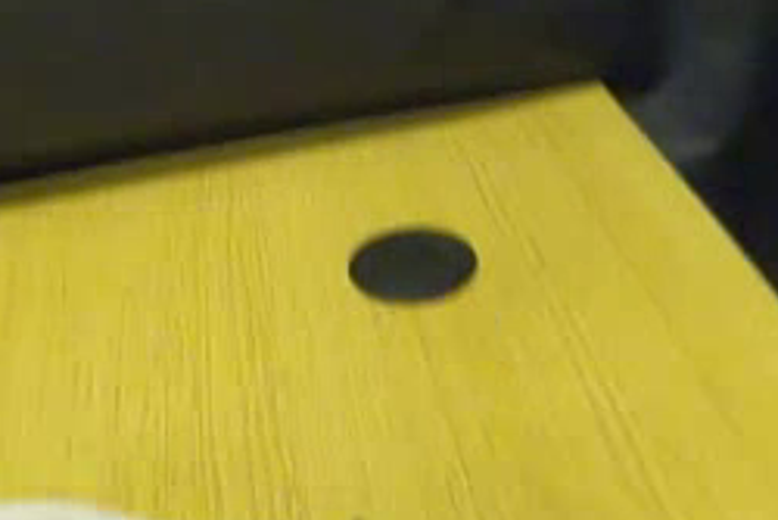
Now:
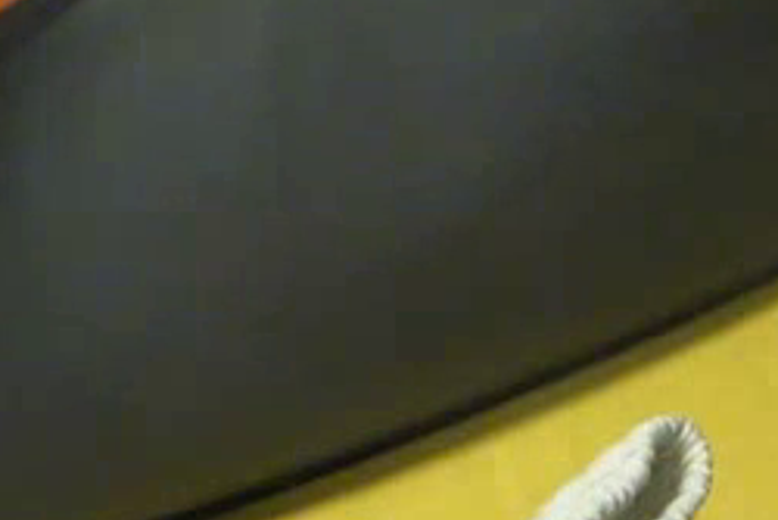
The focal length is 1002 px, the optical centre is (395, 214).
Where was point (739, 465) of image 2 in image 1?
[130, 310]
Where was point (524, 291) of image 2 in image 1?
out of view
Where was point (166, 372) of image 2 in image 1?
out of view
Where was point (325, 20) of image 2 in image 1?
out of view
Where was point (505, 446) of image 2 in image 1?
out of view
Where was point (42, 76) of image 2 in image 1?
out of view
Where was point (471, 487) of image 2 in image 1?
out of view
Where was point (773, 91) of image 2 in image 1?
out of view
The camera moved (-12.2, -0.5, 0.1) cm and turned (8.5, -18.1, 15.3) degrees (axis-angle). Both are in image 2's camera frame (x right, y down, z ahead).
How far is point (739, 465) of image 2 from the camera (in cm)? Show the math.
In image 1: (130, 310)
Lens distortion: too large to triangulate
Estimated depth ≈ 42.3 cm
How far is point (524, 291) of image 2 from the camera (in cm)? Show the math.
In image 1: out of view, so can't triangulate
Estimated depth ≈ 51.8 cm
